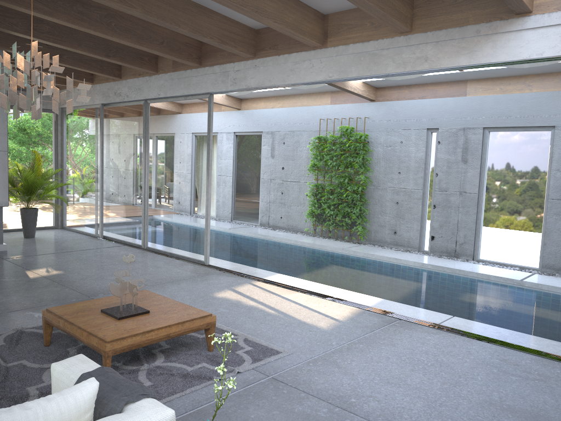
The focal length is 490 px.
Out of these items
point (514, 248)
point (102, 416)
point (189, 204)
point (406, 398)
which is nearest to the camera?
point (102, 416)

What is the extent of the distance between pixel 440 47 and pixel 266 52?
8.09 ft

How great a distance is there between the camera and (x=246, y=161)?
13.2 meters

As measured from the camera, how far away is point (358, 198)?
1047 centimetres

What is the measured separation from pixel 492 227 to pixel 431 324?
14.3 feet

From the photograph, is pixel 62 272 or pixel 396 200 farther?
pixel 396 200

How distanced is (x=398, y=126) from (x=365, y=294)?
15.5 feet

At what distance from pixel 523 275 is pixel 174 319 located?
6.28m

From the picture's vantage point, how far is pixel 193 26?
5.91 m

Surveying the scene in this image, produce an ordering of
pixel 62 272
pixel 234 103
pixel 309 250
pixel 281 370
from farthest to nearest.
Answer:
pixel 234 103, pixel 309 250, pixel 62 272, pixel 281 370

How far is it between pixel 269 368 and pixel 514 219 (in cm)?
640

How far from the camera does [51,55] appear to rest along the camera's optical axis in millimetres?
8092

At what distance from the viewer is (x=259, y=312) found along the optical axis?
551 cm

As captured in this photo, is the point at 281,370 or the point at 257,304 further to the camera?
the point at 257,304

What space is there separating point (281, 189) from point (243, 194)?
147 centimetres

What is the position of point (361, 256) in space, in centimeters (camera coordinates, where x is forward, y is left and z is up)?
(951, -159, -91)

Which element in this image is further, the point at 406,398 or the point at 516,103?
the point at 516,103

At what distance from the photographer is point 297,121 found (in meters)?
11.8

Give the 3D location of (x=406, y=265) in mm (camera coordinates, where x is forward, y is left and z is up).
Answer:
(8873, -2296, -996)

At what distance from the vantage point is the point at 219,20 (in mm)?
6199

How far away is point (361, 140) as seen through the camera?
408 inches

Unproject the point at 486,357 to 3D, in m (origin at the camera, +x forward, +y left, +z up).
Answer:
(4.46, -1.89, -1.35)

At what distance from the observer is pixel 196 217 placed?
801 cm
